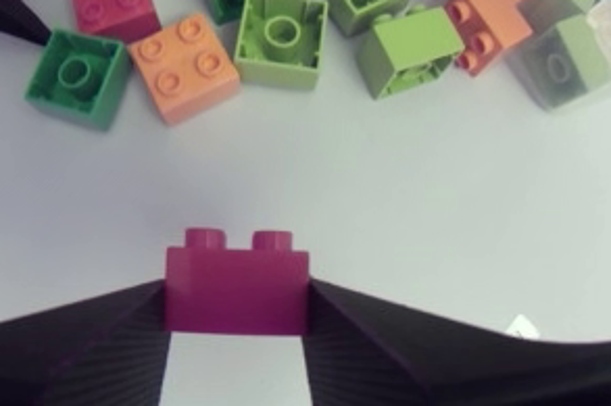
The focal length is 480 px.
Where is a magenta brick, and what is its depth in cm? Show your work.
Position in the image: (242, 267)
Opposite edges: (164, 279), (310, 285)
Span in the image = sqrt((310 - 164)**2 + (285 - 279)**2) = 146 px
Physical span ~ 3.0 cm
Depth = focal length * physical span / span in the image = 480 * 3.0 / 146 = 9.9 cm
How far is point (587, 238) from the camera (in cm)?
17.0
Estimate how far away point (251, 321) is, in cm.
9.5
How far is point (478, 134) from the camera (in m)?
0.183
